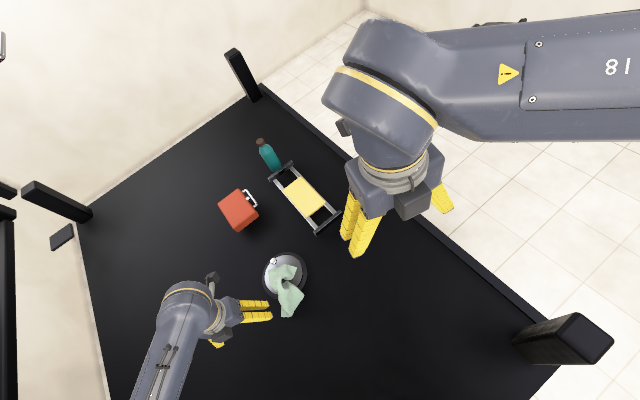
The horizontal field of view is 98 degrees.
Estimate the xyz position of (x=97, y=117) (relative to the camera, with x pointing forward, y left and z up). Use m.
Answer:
(2.313, 1.828, 0.678)

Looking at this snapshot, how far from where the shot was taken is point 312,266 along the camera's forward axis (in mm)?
1001

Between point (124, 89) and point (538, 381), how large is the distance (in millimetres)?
3003

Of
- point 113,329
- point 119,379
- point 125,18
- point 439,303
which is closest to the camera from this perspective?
point 439,303

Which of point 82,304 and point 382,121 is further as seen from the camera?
point 82,304

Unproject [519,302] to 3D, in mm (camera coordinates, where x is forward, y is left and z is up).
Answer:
(790, -560, -288)

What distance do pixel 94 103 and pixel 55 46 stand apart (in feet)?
1.40

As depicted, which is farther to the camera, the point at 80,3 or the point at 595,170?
the point at 80,3

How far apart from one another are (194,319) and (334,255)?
569 millimetres

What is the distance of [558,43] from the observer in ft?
0.51

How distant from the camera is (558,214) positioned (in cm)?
162.2

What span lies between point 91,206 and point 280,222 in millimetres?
1069

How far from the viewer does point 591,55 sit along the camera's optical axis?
0.15 metres

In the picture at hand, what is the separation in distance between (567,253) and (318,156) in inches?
56.95

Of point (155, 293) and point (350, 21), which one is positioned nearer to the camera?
point (155, 293)

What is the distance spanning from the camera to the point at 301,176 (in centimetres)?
119.1

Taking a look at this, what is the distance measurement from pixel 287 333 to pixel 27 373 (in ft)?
5.20

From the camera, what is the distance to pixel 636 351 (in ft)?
4.14

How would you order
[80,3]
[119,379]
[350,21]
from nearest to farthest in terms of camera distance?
[119,379], [80,3], [350,21]

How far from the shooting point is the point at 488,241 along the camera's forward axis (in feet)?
5.38

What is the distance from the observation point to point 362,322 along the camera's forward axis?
2.862 ft

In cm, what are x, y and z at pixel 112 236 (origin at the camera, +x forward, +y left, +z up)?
(130.8, 96.4, -17.0)

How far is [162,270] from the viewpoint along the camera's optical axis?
3.764 feet
